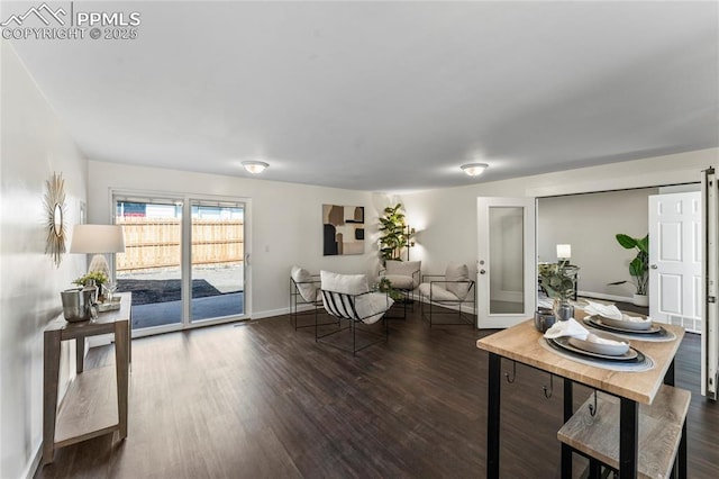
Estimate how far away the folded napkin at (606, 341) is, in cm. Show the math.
Edge pixels: (588, 334), (627, 344)
True size: about 17.9 cm
Size in pixels = sqrt((627 - 588)^2 + (344 - 334)^2) = 40 px
Focal length: about 290 px
Depth = focal length * true size / size in pixels = 290 * 17.9 / 40 = 129.8 cm
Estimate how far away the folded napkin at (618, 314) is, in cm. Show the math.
Edge pixels: (583, 307), (651, 318)
True size: about 39.7 cm
Size in pixels = sqrt((651 - 583)^2 + (318 - 307)^2) = 69 px
Depth = focal length * true size / size in pixels = 290 * 39.7 / 69 = 166.9 cm
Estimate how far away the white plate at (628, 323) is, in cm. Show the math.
Edge pixels: (599, 319), (653, 324)
True size: about 28.9 cm
Size in pixels = sqrt((653 - 599)^2 + (324 - 319)^2) = 54 px
Depth = focal length * true size / size in pixels = 290 * 28.9 / 54 = 155.2 cm
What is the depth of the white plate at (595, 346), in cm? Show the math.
Edge pixels: (569, 337), (628, 352)
True size: about 25.9 cm
Size in pixels = sqrt((628 - 569)^2 + (352 - 337)^2) = 61 px
Depth = focal length * true size / size in pixels = 290 * 25.9 / 61 = 123.1 cm
